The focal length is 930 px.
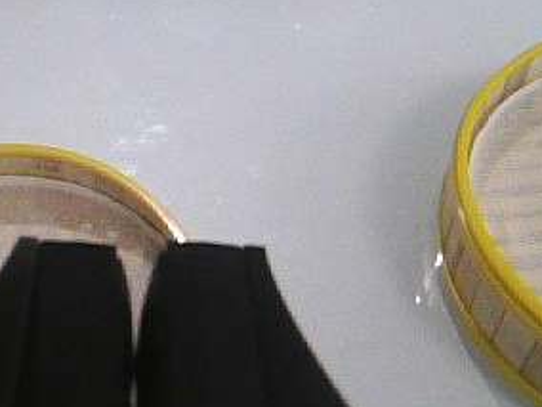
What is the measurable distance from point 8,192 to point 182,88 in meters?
0.141

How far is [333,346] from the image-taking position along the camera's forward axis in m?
0.491

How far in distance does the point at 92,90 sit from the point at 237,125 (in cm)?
9.6

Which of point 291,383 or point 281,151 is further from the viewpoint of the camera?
point 281,151

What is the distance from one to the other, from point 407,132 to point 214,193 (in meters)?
0.120

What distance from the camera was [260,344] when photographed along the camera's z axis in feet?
0.316

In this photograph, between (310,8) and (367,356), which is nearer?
(367,356)

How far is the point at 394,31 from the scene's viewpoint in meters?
0.611

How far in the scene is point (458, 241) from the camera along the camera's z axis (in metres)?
0.470

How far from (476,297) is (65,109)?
26.5 cm

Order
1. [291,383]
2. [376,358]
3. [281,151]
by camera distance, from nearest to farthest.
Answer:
[291,383], [376,358], [281,151]

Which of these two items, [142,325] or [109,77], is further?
[109,77]

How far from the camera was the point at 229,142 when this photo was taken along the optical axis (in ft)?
1.842

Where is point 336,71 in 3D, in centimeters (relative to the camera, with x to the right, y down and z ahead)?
(4.1, -8.3, 59.2)

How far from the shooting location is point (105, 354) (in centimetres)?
9.2

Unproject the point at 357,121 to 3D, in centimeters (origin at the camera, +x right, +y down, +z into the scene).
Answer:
(5.2, -4.9, 57.1)

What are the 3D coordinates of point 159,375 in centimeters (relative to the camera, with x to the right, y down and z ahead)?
(-1.1, 1.6, 9.1)

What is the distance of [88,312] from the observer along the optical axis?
9.9 centimetres

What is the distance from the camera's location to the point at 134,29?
0.610 meters

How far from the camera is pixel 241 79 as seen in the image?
23.15 inches

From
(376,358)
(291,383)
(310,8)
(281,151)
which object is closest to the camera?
(291,383)

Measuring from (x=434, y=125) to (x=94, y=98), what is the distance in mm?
206

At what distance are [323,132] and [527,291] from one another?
0.174m
